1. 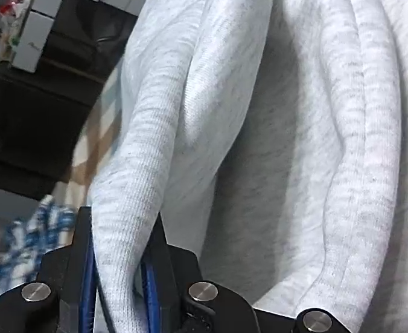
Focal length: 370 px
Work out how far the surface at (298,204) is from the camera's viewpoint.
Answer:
Roughly 0.19 meters.
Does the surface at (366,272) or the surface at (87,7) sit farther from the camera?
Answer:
I'd go with the surface at (87,7).
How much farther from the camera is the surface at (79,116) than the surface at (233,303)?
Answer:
by 2.11 meters
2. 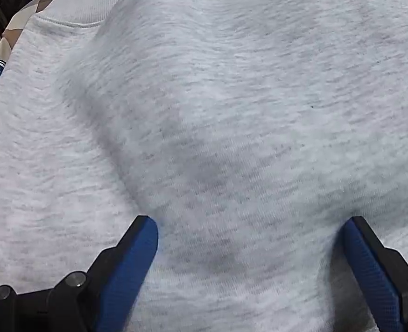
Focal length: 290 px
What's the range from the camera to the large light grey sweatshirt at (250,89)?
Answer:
The depth is 0.12 meters.
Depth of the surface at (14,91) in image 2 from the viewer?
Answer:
The surface at (14,91) in image 2 sits about 0.16 meters away.
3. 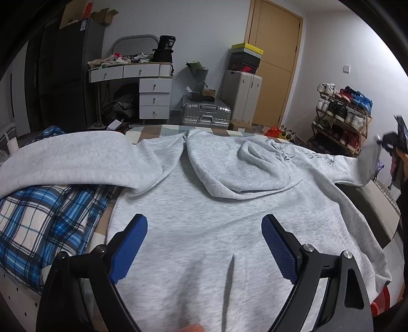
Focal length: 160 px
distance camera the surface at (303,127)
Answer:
Maybe 1.82 meters.
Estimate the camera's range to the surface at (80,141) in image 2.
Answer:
Depth: 0.15 meters.
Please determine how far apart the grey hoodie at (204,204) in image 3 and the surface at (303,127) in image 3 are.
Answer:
Approximately 2.21 meters.
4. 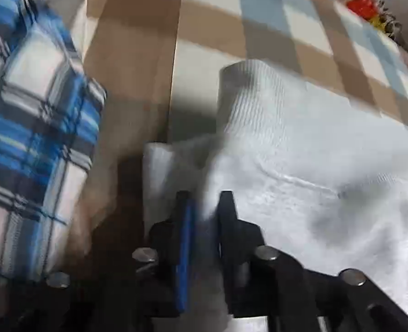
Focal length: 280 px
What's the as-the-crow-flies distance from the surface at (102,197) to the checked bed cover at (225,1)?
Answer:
roughly 0.20 meters
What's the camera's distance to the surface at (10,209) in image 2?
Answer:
The camera is 0.12 meters from the surface at (10,209) in image 2.
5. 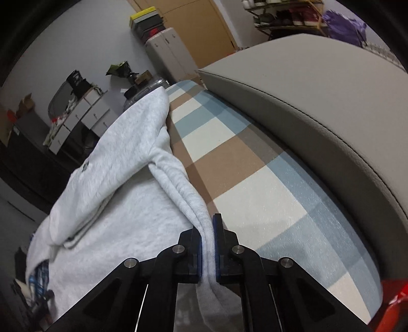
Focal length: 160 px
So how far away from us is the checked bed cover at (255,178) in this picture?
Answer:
The camera is 0.15 meters from the checked bed cover at (255,178).
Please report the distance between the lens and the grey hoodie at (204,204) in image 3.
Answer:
I'd say 0.25 meters.
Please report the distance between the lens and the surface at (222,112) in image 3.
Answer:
I'd say 1.41 meters.
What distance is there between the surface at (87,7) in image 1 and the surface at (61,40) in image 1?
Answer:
About 0.32 meters.
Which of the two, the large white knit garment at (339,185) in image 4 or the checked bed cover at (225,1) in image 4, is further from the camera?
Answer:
My answer is the checked bed cover.
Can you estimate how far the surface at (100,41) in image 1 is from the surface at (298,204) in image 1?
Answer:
That's roughly 1.98 meters.
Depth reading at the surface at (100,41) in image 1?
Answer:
1.93 meters.
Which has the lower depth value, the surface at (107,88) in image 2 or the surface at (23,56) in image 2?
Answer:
The surface at (107,88) in image 2, by the look of it.
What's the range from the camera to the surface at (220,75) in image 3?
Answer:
Estimated at 1.76 meters.
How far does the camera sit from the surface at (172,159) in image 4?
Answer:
0.13 meters or so.
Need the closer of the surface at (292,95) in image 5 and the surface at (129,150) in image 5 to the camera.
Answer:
The surface at (292,95) in image 5 is closer.
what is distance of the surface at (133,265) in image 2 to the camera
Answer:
0.09 meters.
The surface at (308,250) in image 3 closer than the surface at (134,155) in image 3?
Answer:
yes
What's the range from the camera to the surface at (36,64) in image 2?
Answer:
Somewhere near 0.18 meters.
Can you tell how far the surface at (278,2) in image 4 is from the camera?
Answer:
It's 0.26 meters away.
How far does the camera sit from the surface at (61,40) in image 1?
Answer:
Roughly 2.12 meters from the viewpoint.
